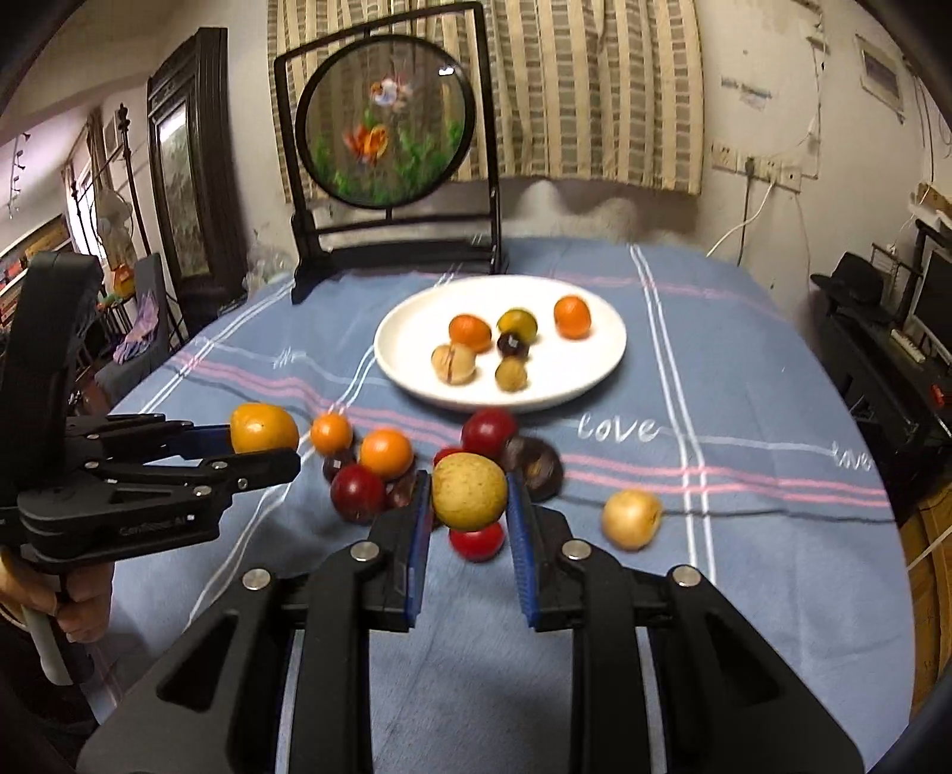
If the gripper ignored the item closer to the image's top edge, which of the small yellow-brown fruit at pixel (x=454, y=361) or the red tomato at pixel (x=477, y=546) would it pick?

the red tomato

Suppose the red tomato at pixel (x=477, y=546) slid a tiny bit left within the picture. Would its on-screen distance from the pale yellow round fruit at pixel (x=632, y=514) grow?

yes

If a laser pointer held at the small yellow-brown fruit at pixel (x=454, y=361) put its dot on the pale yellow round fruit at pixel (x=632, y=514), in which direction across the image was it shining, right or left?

right

